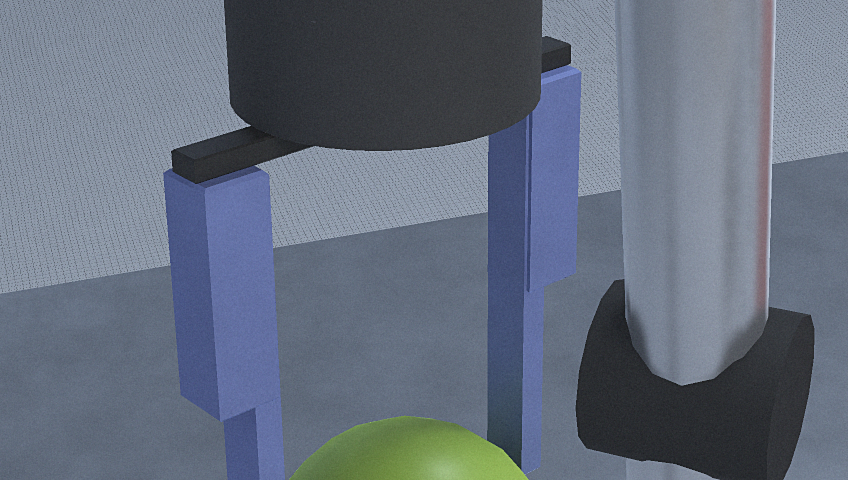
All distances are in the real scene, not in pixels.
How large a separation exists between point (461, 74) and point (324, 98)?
31 mm

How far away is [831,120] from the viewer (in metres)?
2.90

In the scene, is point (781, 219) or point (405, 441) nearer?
point (405, 441)

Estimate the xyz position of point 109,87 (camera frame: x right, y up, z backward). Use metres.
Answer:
(-0.545, 0.264, -3.112)

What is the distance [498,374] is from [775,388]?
265 mm

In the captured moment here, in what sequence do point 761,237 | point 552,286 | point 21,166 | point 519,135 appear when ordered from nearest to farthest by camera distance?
point 519,135, point 761,237, point 552,286, point 21,166

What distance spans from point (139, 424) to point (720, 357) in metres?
0.48

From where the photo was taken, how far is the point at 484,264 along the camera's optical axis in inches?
49.78

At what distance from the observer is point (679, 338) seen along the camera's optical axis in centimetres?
73.5

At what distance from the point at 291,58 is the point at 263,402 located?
0.09 meters

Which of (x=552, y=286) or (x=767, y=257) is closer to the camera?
(x=767, y=257)

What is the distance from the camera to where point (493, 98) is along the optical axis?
408mm

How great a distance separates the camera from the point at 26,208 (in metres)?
2.73

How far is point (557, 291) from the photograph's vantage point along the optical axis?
1229mm

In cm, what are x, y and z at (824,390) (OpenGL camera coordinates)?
(24.8, -9.3, -111.3)

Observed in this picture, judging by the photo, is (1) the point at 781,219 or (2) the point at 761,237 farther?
(1) the point at 781,219

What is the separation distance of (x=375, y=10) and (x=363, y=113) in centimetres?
2.4

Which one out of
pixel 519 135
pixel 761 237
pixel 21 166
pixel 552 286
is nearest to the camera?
pixel 519 135

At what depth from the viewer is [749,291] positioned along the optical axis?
72.7cm

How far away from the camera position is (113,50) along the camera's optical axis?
3256 mm

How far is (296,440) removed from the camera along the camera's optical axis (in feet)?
3.56

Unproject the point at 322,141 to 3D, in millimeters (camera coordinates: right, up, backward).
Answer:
(-23, 22, -405)

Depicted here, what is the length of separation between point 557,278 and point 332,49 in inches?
4.83
